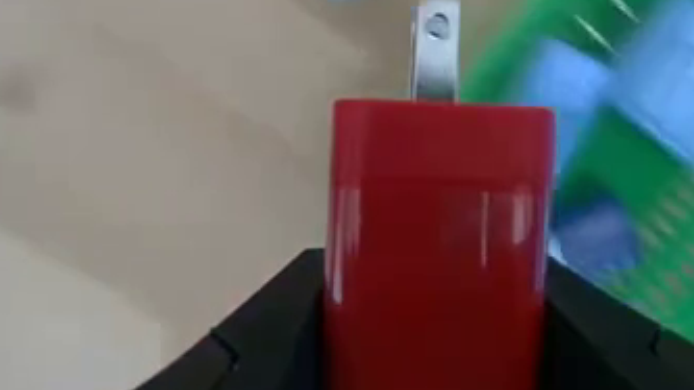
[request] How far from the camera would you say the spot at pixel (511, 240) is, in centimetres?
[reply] About 7.8 centimetres
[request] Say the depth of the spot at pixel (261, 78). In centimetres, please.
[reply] About 25.7 centimetres
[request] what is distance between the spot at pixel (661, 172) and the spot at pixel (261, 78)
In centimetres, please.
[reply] About 15.7 centimetres
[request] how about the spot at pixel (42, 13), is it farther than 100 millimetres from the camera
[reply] Yes
